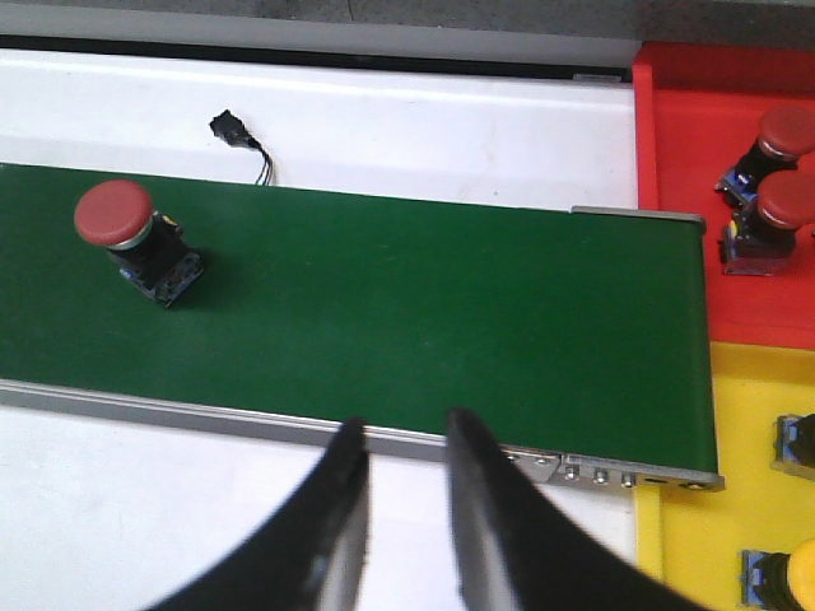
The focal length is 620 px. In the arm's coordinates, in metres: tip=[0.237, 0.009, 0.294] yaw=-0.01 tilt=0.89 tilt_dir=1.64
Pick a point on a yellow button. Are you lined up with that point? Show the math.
Yellow button: pixel (796, 578)
Where the gripper would land if lowered vertically: (470, 587)
Error right in the picture ≈ 0.150 m
Error up in the picture ≈ -0.007 m
Picture right, in the arm's axes = (cos(yaw), sin(yaw)) = (cos(-0.01), sin(-0.01)) = (1.000, -0.010)
Picture up, in the arm's axes = (-sin(yaw), cos(yaw)) = (0.010, 1.000)
Move = error right × picture right + error up × picture up = 0.150 × (1.000, -0.010) + (-0.007) × (0.010, 1.000) = (0.150, -0.009) m
Goal = tip + move = (0.237, 0.009) + (0.150, -0.009) = (0.387, 0.000) m
Distance to move = √(0.150² + (-0.009)²) = 0.150 m
Lined up (within 0.02 m)? 0.150 ≥ 0.02, so no
